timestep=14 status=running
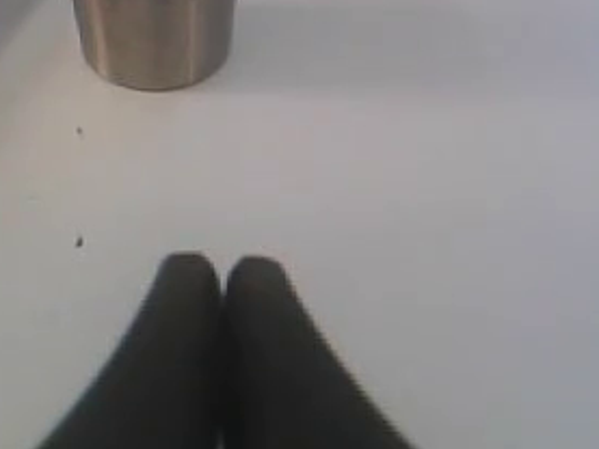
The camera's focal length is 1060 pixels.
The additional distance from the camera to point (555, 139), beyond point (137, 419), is thirty-one centimetres.
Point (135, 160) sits thirty-eight centimetres from the camera.
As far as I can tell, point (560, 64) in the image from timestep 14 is forty-three centimetres from the camera.
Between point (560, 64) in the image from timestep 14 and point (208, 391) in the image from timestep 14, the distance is thirty-seven centimetres.
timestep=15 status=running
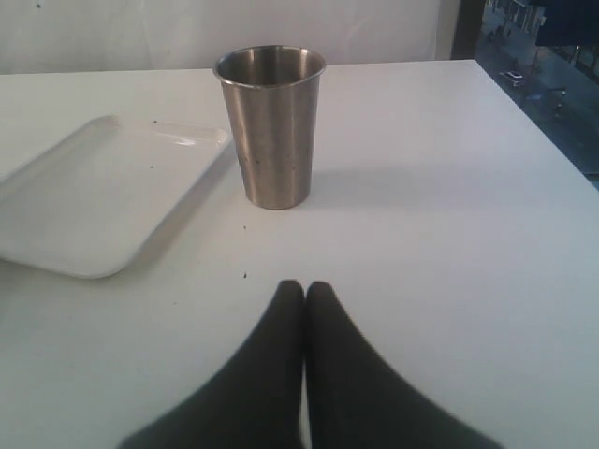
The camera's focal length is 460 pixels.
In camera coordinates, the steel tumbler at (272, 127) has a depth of thirty-five centimetres.
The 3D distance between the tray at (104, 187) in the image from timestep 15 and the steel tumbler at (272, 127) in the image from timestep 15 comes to twenty centimetres.
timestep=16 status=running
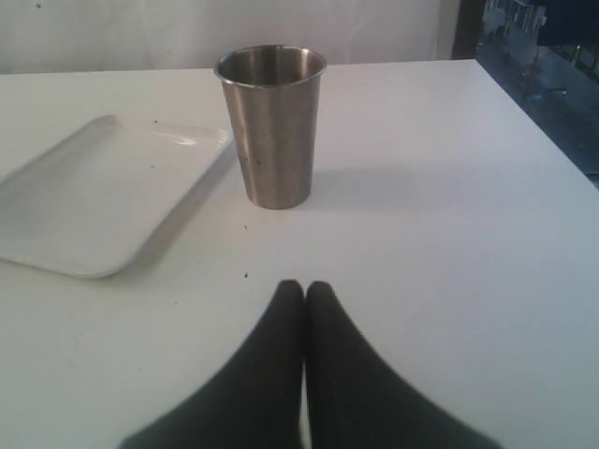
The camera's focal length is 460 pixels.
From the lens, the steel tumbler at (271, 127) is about thirty-five centimetres away.
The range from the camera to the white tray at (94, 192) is forty-four centimetres.
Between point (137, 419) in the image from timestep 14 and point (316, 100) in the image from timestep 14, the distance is thirty-three centimetres.
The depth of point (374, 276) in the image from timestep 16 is thirty-four centimetres.
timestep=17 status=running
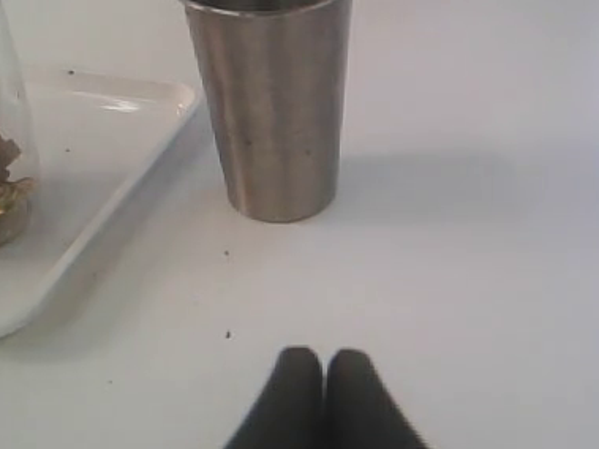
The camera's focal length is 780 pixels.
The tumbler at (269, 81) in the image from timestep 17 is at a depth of thirty-five centimetres.
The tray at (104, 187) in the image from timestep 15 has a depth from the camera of forty-five centimetres.
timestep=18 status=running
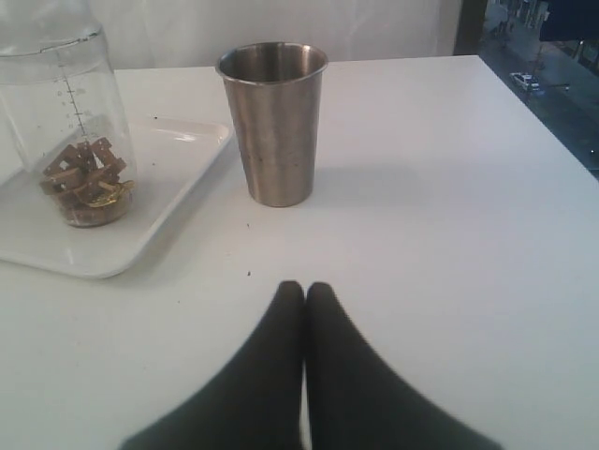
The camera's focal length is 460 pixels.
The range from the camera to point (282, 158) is thirty-seven centimetres.
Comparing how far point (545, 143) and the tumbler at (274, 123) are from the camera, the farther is point (545, 143).
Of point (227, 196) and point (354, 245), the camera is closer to point (354, 245).
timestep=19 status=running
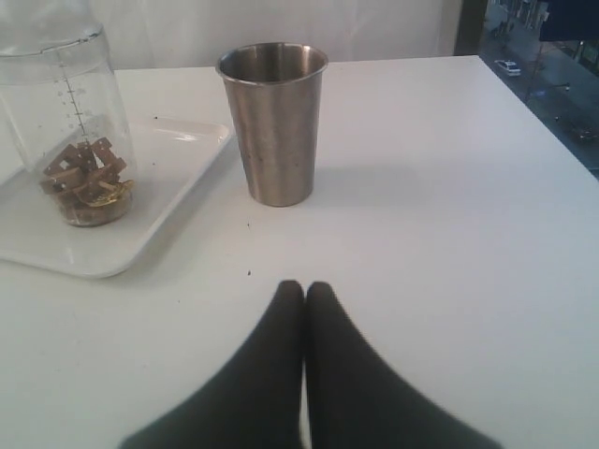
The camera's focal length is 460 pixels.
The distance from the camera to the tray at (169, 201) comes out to forty-three centimetres.
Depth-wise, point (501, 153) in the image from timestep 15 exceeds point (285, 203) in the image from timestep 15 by eight centimetres.
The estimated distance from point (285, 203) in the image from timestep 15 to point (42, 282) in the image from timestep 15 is twenty centimetres.
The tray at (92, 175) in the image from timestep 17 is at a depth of forty-six centimetres.
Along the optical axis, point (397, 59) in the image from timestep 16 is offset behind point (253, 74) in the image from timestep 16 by thirty-three centimetres.
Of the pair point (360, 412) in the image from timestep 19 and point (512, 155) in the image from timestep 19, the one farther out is point (512, 155) in the image from timestep 19.
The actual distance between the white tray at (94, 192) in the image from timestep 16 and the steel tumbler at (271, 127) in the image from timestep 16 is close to twenty centimetres.
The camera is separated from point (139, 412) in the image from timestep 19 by twenty-six centimetres.
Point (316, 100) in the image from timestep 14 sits forty-one centimetres from the camera.
